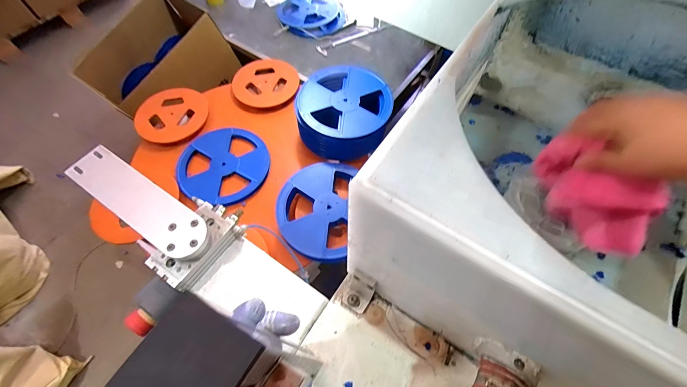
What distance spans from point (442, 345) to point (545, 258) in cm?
24.6

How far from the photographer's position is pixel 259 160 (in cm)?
111.9

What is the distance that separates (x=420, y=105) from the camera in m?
0.29

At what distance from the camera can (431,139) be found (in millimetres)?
265

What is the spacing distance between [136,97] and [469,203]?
1490mm

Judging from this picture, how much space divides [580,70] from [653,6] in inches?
4.35

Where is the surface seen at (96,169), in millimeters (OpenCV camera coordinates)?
(-403, -39, 505)

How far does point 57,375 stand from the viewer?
113.6 cm

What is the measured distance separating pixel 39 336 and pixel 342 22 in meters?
2.02

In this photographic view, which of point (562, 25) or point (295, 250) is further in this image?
point (295, 250)

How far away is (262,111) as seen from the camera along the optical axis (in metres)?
1.25

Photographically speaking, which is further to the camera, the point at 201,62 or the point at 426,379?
the point at 201,62

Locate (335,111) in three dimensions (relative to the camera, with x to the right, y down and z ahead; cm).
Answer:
(-2.6, -26.9, 102.4)

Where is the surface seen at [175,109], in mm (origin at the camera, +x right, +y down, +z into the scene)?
(-645, -323, 1194)

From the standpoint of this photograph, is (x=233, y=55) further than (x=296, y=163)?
Yes

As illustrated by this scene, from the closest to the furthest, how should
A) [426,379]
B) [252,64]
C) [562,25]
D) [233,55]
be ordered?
[426,379]
[562,25]
[252,64]
[233,55]

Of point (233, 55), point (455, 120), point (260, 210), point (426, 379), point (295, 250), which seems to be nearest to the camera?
point (455, 120)

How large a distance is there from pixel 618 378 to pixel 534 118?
0.44 meters

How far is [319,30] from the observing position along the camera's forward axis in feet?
4.87

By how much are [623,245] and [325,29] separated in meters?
1.48

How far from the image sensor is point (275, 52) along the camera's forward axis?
146.8 centimetres

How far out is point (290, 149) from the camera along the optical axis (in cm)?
113.4

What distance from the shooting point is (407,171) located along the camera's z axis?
0.825 ft
